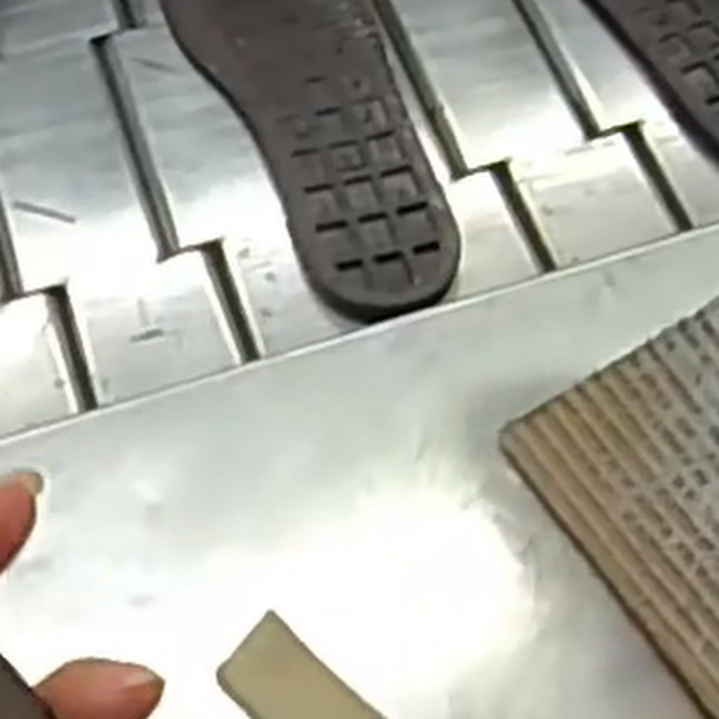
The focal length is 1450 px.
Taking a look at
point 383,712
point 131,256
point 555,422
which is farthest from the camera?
point 131,256

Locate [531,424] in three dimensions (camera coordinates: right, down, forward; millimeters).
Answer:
(60, 23, 505)

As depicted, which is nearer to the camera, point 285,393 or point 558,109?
point 285,393

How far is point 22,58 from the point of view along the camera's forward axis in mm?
655

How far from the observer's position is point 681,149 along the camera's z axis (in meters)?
0.629

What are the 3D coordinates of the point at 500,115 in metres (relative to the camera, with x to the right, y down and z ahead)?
(0.063, -0.109, 0.641)

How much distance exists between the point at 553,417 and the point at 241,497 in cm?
11.1

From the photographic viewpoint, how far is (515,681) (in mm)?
462

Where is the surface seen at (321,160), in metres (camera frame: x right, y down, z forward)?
(-0.016, -0.084, 0.614)

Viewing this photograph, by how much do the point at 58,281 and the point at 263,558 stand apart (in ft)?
0.561

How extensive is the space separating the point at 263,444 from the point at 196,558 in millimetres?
47

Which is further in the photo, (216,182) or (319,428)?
(216,182)

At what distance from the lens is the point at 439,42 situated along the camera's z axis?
660mm

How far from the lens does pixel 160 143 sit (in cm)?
63.1

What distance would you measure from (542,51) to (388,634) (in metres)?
0.309

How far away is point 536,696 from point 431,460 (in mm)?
88

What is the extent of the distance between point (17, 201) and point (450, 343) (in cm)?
20.2

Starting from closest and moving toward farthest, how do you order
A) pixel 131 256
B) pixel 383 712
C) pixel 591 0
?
pixel 383 712, pixel 131 256, pixel 591 0

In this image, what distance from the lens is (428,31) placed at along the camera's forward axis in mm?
662

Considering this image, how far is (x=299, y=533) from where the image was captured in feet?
1.601

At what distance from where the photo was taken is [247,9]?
0.658 metres

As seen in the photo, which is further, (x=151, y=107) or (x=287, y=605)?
(x=151, y=107)

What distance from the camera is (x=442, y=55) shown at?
2.152 ft
